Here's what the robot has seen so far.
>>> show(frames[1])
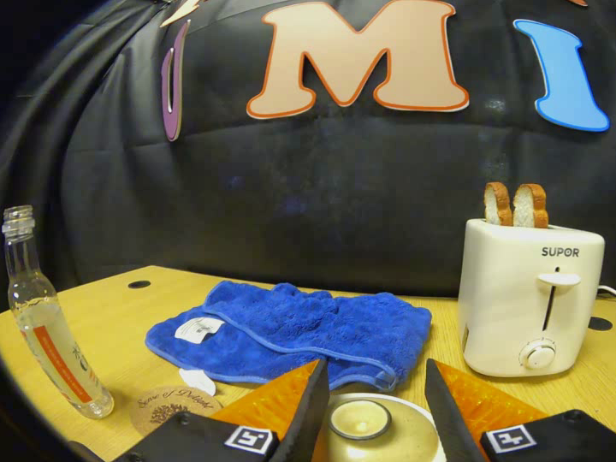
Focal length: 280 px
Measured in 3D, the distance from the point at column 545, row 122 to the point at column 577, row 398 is 0.457 meters.
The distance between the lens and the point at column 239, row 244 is 0.549 meters.
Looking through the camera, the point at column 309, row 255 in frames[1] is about 0.502 meters away.
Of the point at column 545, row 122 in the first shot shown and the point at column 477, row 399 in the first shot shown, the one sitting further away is the point at column 545, row 122 in the first shot shown.
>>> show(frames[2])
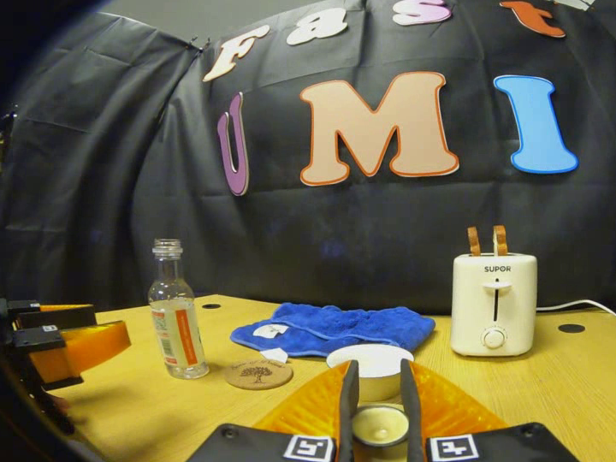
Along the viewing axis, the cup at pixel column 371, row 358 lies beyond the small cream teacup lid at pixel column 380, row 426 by 0.180 meters.
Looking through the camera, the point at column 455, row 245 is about 0.522 meters away.
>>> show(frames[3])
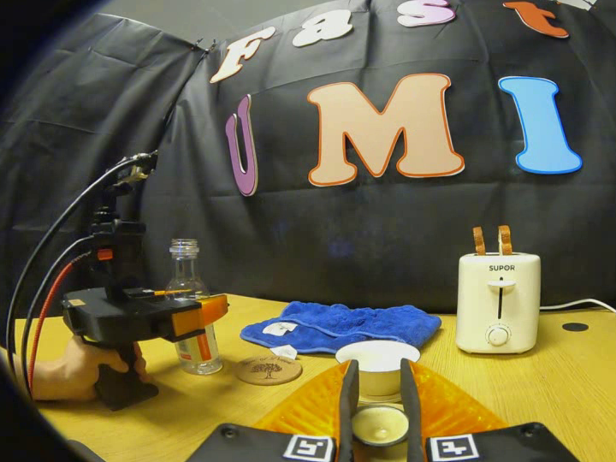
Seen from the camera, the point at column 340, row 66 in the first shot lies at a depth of 0.386 meters.
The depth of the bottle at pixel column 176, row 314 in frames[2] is 0.307 meters.
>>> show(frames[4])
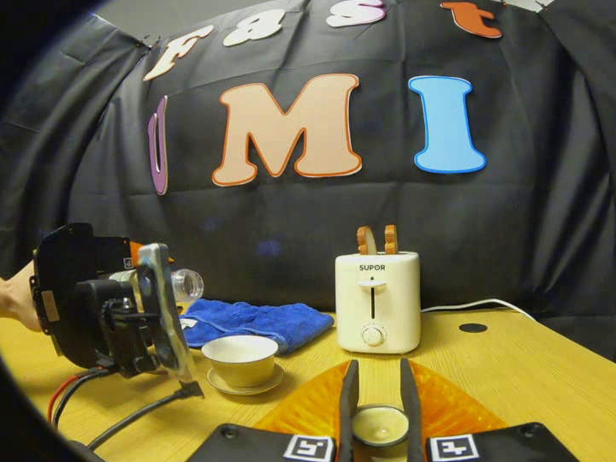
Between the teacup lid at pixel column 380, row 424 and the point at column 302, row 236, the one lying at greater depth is the point at column 302, row 236.
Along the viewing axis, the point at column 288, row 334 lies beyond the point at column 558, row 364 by 0.205 meters.
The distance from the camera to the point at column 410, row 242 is 0.566 meters.
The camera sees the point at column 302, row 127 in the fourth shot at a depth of 0.623 meters.
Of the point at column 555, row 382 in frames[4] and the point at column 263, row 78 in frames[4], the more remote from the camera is the point at column 263, row 78 in frames[4].
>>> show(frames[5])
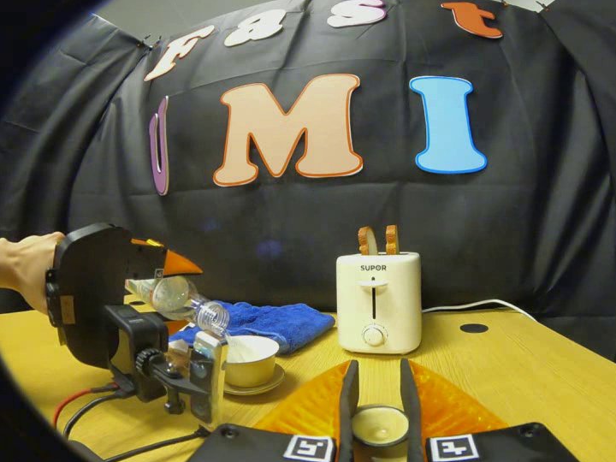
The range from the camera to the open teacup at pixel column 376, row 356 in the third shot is 0.268 meters.
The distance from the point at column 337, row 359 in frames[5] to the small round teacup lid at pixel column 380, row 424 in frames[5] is 0.300 meters.
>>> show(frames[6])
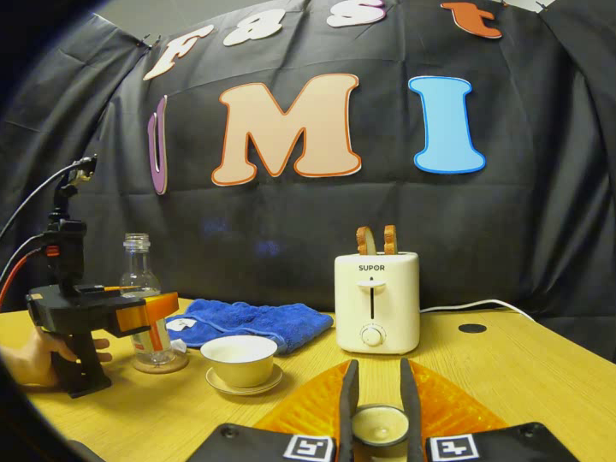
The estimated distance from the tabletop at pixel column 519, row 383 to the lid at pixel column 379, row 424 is 0.250 meters.
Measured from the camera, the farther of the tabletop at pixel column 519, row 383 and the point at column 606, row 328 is the point at column 606, row 328.
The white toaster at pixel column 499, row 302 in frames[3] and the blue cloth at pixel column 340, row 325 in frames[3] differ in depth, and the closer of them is the white toaster.
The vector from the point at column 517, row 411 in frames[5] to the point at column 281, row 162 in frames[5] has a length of 0.674 meters.
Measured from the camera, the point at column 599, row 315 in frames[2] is 0.301 meters away.
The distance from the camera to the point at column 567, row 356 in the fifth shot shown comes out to 0.207 meters.
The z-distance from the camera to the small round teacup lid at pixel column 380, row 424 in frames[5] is 0.090 meters.
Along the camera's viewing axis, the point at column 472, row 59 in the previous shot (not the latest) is 0.514 meters out.
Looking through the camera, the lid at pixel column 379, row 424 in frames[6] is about 0.090 meters away.
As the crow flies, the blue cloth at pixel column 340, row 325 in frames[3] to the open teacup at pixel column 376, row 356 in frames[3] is 0.193 meters.
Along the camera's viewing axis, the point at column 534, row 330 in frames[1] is 0.160 meters out.
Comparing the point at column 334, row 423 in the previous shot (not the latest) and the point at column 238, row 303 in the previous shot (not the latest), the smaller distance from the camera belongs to the point at column 334, row 423 in the previous shot (not the latest).
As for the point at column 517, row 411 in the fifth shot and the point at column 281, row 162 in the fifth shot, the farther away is the point at column 281, row 162 in the fifth shot.
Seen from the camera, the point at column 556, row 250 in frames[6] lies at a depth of 0.425 meters.
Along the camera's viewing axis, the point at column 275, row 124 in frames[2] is 0.730 meters out.
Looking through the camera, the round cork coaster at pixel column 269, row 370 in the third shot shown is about 0.329 meters away.
